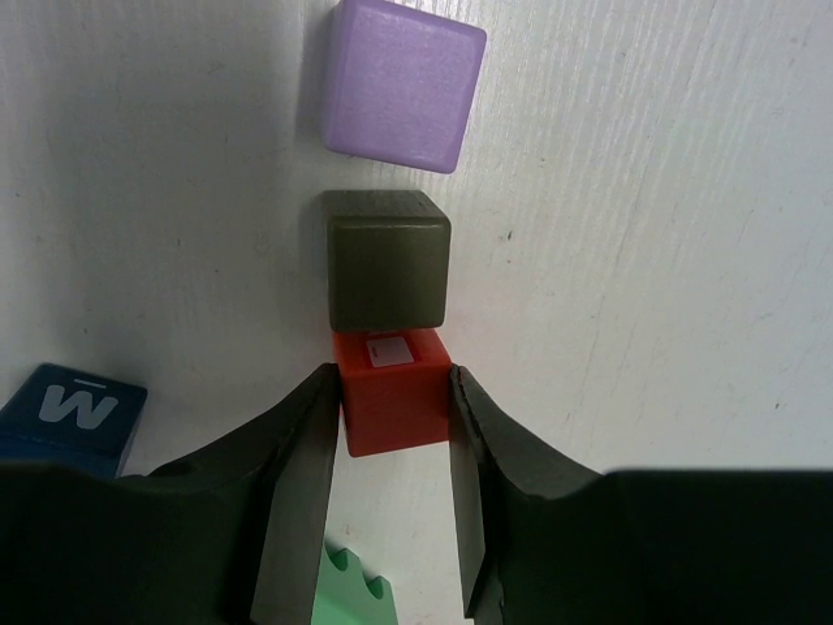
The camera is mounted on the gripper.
Sliding the red cube located at 395,371 away from the dark blue cube located at 70,417? Push it right or left, as the camera sees it?

Right.

Dragging a cursor across the photo from the left edge to the right edge, which would it pass first, the dark blue cube located at 70,417 or the green brick located at 388,237?

The dark blue cube.

